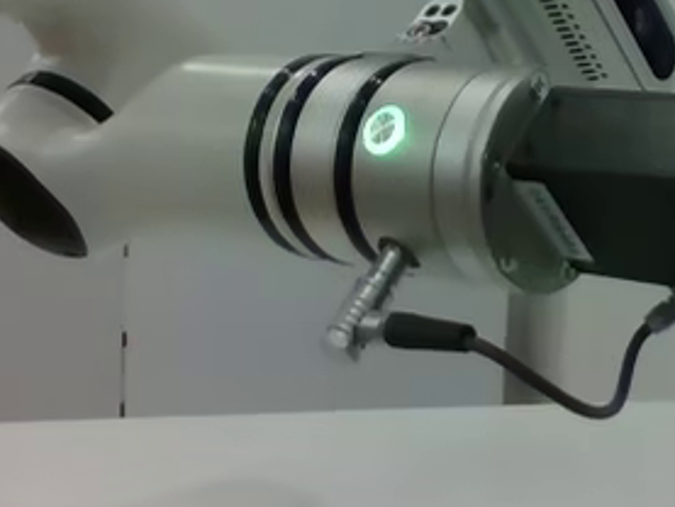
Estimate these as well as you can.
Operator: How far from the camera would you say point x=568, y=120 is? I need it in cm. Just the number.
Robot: 35.0
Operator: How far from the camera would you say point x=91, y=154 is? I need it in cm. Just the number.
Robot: 44.2
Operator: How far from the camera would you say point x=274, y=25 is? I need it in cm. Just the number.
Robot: 130.5
